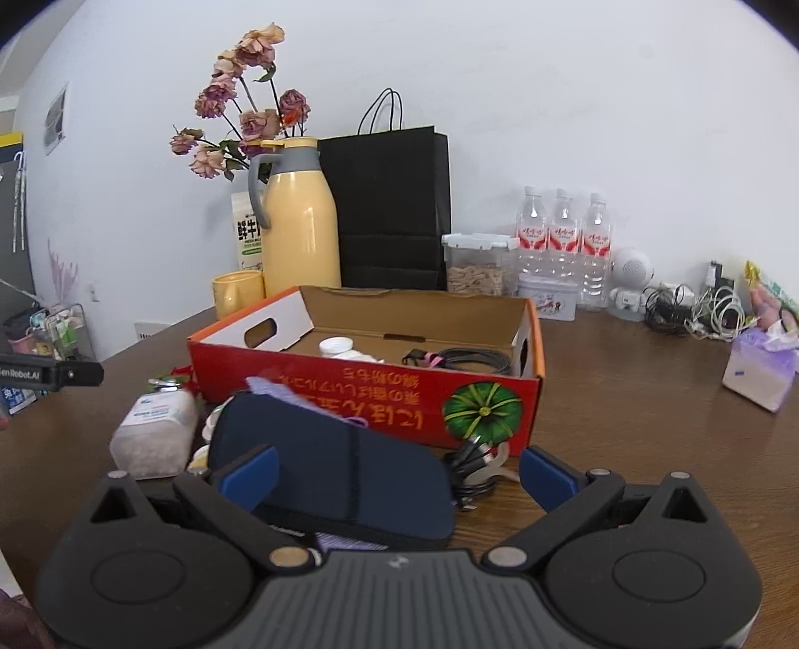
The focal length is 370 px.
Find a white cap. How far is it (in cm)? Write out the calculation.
Location: (334, 345)
Opposite edges: (320, 351), (351, 339)
Apparent size = √((351 − 320)² + (351 − 339)²) = 33 px
Actual size ≈ 4.2 cm
Depth = focal length × actual size ÷ apparent size = 370 × 4.2 ÷ 33 = 47.1 cm
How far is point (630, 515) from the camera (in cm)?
7.4
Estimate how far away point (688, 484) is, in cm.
6.9
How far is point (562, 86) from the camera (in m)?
0.520
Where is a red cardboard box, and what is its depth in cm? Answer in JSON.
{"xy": [434, 406], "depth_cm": 27.3}
